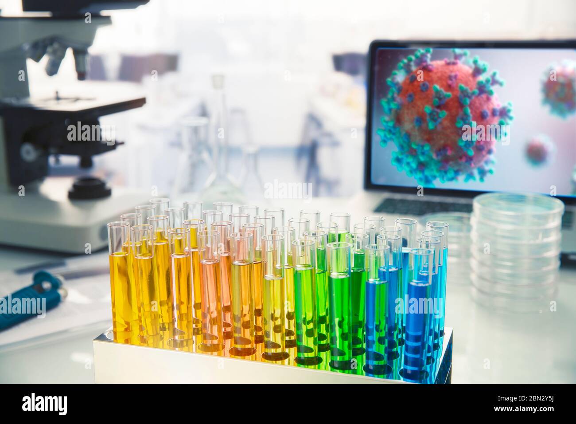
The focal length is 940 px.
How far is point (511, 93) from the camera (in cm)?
109.2
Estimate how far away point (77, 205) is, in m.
1.185
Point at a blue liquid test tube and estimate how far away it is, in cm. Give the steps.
Location: (393, 296)
Opposite edges: (391, 234), (395, 377)
Span in pixels = √((395 - 391)² + (377 - 234)²) = 143 px
Real span ≈ 10.8 cm
Distance = focal length × real span / span in pixels = 940 × 10.8 / 143 = 71.0 cm
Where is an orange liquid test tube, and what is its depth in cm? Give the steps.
Location: (257, 278)
Opposite edges: (254, 222), (258, 358)
Span in pixels = √((258 - 254)² + (358 - 222)²) = 136 px
Real span ≈ 10.6 cm
Distance = focal length × real span / span in pixels = 940 × 10.6 / 136 = 73.3 cm
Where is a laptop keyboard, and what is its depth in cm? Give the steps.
Location: (438, 207)
Opposite edges: (379, 204), (573, 218)
Span in pixels = √((573 - 379)² + (218 - 204)²) = 195 px
Real span ≈ 24.3 cm
Distance = focal length × real span / span in pixels = 940 × 24.3 / 195 = 117.1 cm
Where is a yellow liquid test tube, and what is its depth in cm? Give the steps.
Location: (274, 299)
Opposite edges: (272, 234), (274, 361)
Span in pixels = √((274 - 272)² + (361 - 234)²) = 127 px
Real span ≈ 9.8 cm
Distance = focal length × real span / span in pixels = 940 × 9.8 / 127 = 72.5 cm
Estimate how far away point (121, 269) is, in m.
0.741
